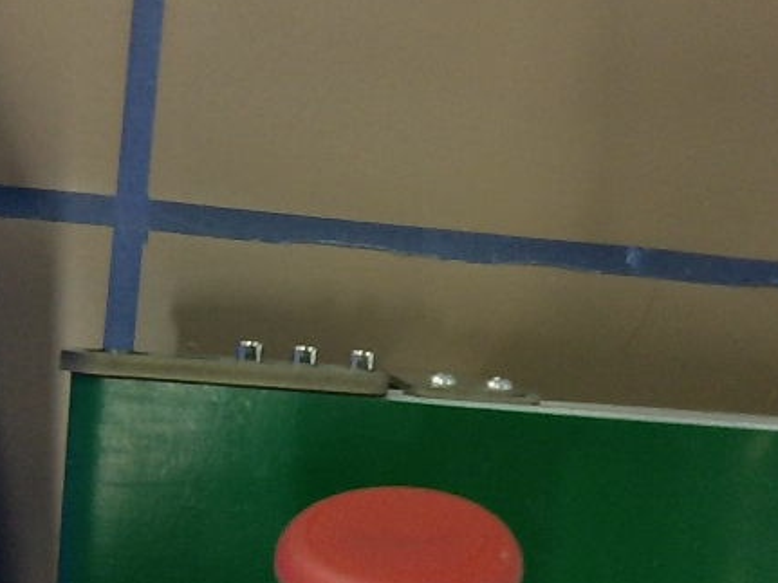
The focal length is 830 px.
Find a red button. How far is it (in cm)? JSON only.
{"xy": [398, 564], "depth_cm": 14.3}
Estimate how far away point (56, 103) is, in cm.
26.0
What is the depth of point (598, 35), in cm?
26.8
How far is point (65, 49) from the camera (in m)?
0.259
